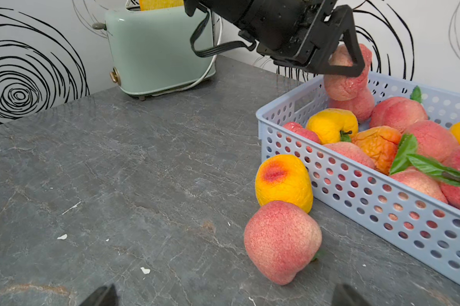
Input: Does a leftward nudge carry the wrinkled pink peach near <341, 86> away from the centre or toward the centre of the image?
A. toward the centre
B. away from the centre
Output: A
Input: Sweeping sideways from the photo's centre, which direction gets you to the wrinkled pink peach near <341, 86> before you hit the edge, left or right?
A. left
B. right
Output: B
